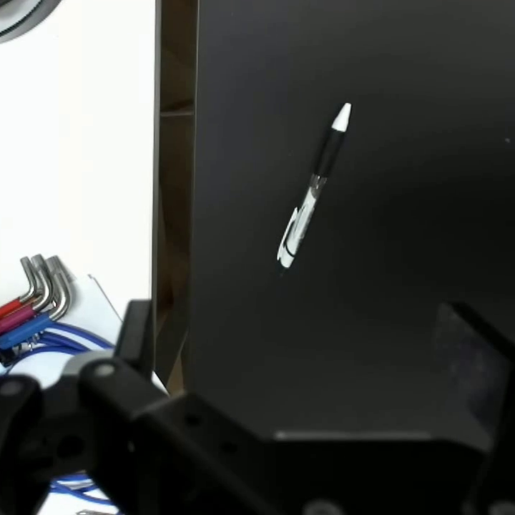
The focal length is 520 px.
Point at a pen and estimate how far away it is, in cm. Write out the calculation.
Pixel: (299, 222)
Edge pixels: (280, 265), (349, 103)
Apparent size = √((349 - 280)² + (265 - 103)²) = 176 px
True size ≈ 13.1 cm
Depth = focal length · true size / apparent size = 520 · 13.1 / 176 = 38.7 cm
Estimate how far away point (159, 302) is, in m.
0.508
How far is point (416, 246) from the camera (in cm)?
40.3
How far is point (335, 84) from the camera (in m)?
0.369
